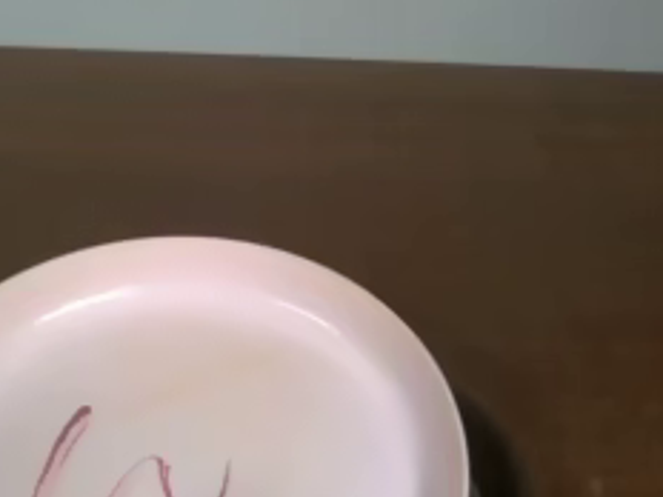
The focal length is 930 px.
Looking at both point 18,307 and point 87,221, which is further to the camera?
point 87,221

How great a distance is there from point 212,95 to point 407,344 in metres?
0.27

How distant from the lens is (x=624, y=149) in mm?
500

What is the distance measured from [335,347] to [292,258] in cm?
3.8

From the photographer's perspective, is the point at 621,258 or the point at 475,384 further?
the point at 621,258

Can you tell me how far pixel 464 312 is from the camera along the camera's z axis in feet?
1.26

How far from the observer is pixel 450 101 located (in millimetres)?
543

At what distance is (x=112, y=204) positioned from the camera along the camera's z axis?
1.448 ft

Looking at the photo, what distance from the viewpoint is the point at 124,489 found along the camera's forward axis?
0.950 feet

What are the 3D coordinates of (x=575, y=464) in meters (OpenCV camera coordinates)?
(0.080, 0.071, 0.323)

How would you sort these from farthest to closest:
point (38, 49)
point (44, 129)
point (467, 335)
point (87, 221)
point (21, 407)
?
point (38, 49) → point (44, 129) → point (87, 221) → point (467, 335) → point (21, 407)

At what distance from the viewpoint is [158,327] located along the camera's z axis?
34.0 centimetres

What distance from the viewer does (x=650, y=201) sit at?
461 mm

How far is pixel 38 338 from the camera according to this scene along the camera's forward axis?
0.33m

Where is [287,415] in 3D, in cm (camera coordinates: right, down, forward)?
(-1.5, 5.5, 31.3)

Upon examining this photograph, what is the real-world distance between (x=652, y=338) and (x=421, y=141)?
174 millimetres

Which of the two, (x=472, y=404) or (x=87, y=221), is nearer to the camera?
(x=472, y=404)

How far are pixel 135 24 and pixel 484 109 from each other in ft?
0.72

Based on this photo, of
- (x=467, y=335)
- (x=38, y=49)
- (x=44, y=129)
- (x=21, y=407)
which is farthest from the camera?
(x=38, y=49)

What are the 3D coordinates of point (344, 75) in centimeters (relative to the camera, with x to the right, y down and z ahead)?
(0.7, -10.7, 56.6)

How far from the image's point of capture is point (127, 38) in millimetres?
566

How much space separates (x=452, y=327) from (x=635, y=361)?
6.9 cm

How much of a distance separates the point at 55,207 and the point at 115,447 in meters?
0.17
